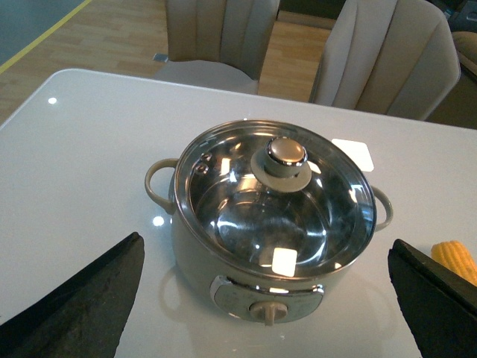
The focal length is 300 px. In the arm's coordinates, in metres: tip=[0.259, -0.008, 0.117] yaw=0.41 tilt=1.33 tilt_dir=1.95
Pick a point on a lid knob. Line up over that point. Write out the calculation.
Lid knob: pixel (287, 154)
Going straight down, the gripper lands: below the picture
Offset right in the picture ≈ 0.056 m
Offset up in the picture ≈ 0.183 m
Picture right, in the arm's axes = (cos(yaw), sin(yaw)) = (cos(0.41), sin(0.41)) = (0.917, 0.399)
Picture up, in the arm's axes = (-sin(yaw), cos(yaw)) = (-0.399, 0.917)
Move = offset right × picture right + offset up × picture up = 0.056 × (0.917, 0.399) + 0.183 × (-0.399, 0.917) = (-0.022, 0.190) m
Goal = tip + move = (0.259, -0.008) + (-0.022, 0.190) = (0.237, 0.182) m
Distance to move = √((-0.022)² + 0.190²) = 0.191 m
Lined up before the move (within 0.02 m)? 0.191 ≥ 0.02, so no
